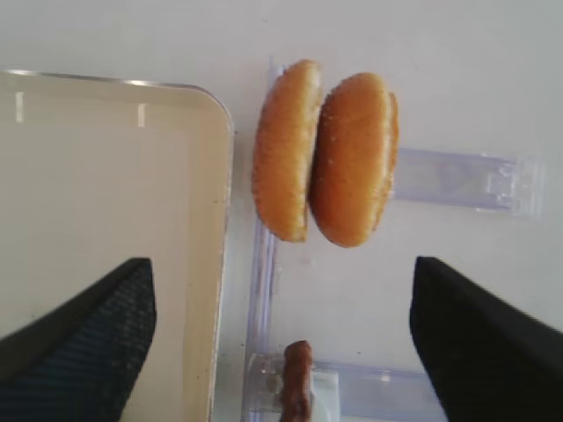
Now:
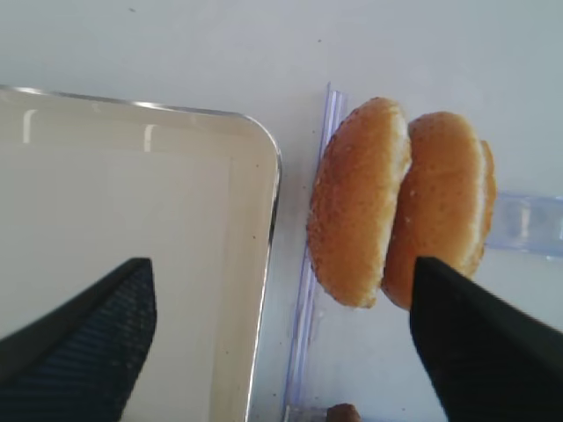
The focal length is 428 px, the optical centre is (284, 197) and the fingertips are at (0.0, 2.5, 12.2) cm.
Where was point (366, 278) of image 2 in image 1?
[291, 206]
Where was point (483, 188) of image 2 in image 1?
[388, 130]
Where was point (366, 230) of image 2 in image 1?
[287, 164]
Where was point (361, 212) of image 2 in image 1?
[282, 148]
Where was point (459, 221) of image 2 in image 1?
[369, 158]
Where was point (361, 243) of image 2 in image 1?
[284, 175]
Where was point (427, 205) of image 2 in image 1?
[344, 147]
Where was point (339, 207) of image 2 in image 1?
[266, 149]
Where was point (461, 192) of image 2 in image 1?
[369, 134]
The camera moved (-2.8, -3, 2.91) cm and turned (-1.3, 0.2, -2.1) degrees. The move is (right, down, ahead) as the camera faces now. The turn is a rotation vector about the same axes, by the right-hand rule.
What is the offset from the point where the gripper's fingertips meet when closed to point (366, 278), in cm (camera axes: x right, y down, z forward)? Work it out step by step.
In image 1: (291, 206)
Lens distortion: small
Corrected for the turn = (291, 206) rotated by (1.3, -0.2, 2.1) degrees = (289, 197)
Parallax in y = 197 - 278 = -81 px
Pixels from centre = 197 - 197 = 0 px
Depth = (focal length * move down - pixels from centre * move ahead) / parallax = (428 * (-3) - 0 * 2.91) / (-81) = (-1284 - 0) / (-81) = -1284 / (-81) = 15.9 cm
Right of the camera = (x - centre x) * depth / focal length = (366 - 284) * 15.9 / 428 = 3.0 cm
Down from the camera = (y - centre y) * depth / focal length = (278 - 197) * 15.9 / 428 = 3.0 cm
From the fingertips = (right, down, depth) - fingertips = (3.0, 3.0, 15.9) - (0.0, 2.5, 12.2) = (3.0, 0.5, 3.7) cm
Would the fingertips close on that exact spot? no
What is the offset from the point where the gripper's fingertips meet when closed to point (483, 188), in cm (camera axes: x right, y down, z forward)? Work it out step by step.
In image 1: (388, 130)
Lens distortion: small
Corrected for the turn = (388, 130) rotated by (1.3, -0.2, 2.1) degrees = (389, 124)
Parallax in x = 389 - 483 = -94 px
Pixels from centre = 389 - 284 = 105 px
Depth = (focal length * move right - pixels from centre * move ahead) / parallax = (428 * (-2.8) - 105 * 2.91) / (-94) = (-1198.4 - 305.55) / (-94) = -1503.95 / (-94) = 16.0 cm
Right of the camera = (x - centre x) * depth / focal length = (483 - 284) * 16.0 / 428 = 7.4 cm
Down from the camera = (y - centre y) * depth / focal length = (188 - 197) * 16.0 / 428 = -0.3 cm
From the fingertips = (right, down, depth) - fingertips = (7.4, -0.3, 16.0) - (0.0, 2.5, 12.2) = (7.4, -2.8, 3.8) cm
Would the fingertips close on that exact spot? no
